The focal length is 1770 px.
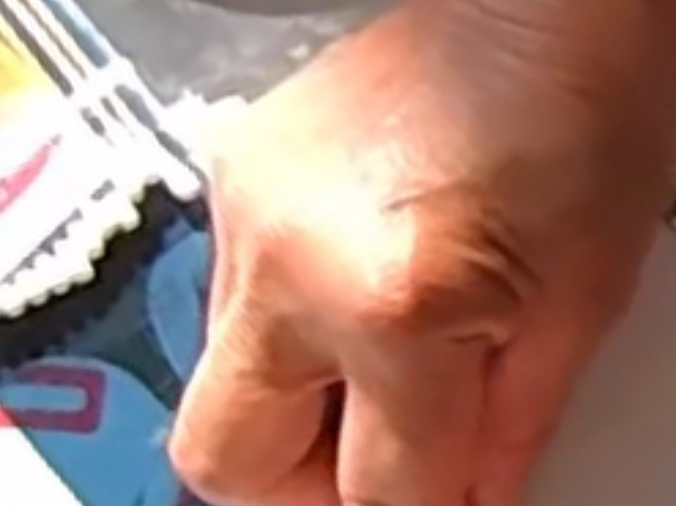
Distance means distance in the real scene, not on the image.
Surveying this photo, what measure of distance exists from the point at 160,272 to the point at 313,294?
0.252ft

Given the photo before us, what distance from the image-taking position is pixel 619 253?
30.7 centimetres

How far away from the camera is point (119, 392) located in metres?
0.362

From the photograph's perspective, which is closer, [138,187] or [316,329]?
[316,329]

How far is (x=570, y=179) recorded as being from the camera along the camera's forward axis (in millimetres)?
296

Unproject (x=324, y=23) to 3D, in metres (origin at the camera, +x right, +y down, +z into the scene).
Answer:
(-0.003, -0.048, 0.369)

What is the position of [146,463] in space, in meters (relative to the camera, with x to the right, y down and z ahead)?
(-0.038, 0.042, 0.359)

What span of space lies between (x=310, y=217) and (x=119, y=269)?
0.077m

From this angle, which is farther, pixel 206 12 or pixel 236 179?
pixel 206 12

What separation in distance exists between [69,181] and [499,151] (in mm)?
106

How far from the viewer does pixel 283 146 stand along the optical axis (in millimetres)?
313

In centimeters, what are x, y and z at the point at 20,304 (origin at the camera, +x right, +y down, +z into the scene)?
(-6.3, 1.0, 36.1)

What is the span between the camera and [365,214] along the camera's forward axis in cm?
29.3

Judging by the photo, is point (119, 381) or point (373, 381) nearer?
point (373, 381)

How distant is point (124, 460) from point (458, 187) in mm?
106

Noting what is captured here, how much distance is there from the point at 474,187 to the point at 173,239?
0.302ft

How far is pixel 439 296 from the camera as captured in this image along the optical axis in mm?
287

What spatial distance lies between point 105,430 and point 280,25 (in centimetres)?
9.0

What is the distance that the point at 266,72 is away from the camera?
369 millimetres

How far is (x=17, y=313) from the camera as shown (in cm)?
36.2

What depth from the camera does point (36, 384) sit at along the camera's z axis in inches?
14.26
